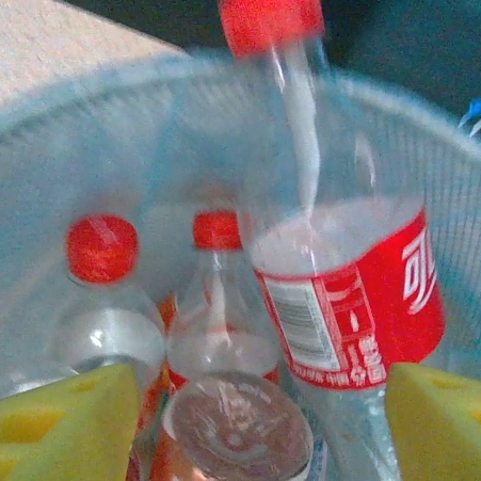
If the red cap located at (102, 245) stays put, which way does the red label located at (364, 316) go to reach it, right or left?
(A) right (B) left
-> B
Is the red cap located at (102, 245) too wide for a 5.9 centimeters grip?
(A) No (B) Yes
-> A
